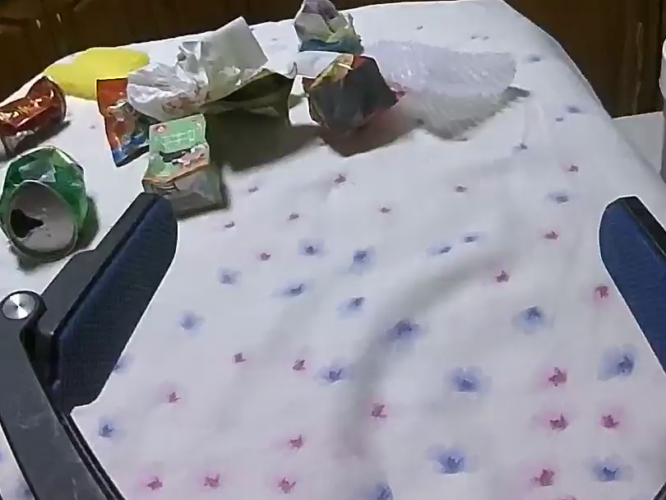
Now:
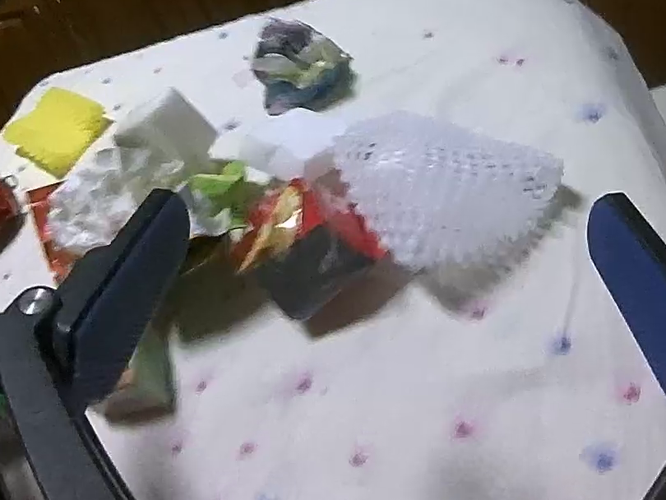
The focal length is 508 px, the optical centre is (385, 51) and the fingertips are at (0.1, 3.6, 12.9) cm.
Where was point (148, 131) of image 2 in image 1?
[220, 39]
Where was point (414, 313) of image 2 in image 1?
[418, 142]
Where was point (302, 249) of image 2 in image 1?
[351, 78]
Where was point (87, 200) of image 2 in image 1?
[170, 70]
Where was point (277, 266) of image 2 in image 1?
[320, 105]
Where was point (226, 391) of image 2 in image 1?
[273, 189]
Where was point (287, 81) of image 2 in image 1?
[318, 39]
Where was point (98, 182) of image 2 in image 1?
[179, 60]
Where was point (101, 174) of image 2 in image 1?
[184, 55]
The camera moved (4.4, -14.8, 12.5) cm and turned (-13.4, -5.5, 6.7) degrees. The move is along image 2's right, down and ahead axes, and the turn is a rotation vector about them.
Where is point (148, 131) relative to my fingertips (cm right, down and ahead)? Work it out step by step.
Same point in image 1: (220, 39)
Lens distortion: noticeable, but triangulation still works here
With the camera's turn undone = (220, 39) rotated by (13.4, 5.5, -6.7) degrees = (261, -64)
Disparity in y = -64 − 131 = -195 px
Pixels from centre = -64 − 51 = -115 px
Depth = (focal length × move down − pixels from centre × move ahead) ÷ disparity = (508 × (-14.8) − (-115) × 12.5) ÷ (-195) = (-7518.4 − (-1437.5)) ÷ (-195) = -6080.9 ÷ (-195) = 31.2 cm
Right of the camera ≈ -15.9 cm
Down from the camera ≈ 5.4 cm
Offset = (right, down, depth) − fingertips = (-15.9, 5.4, 31.2) − (0.1, 3.6, 12.9) = (-16.0, 1.8, 18.3) cm
Would closing now pinch that exact spot? no
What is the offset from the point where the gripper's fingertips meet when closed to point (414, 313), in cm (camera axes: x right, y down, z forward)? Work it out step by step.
Same point in image 1: (418, 142)
Lens distortion: too large to triangulate
Depth ≈ 21.7 cm
Right of the camera ≈ 1.4 cm
Down from the camera ≈ 12.4 cm
Offset = (right, down, depth) − fingertips = (1.4, 12.4, 21.7) − (0.1, 3.6, 12.9) = (1.3, 8.8, 8.8) cm
Would closing now pinch that exact spot? no
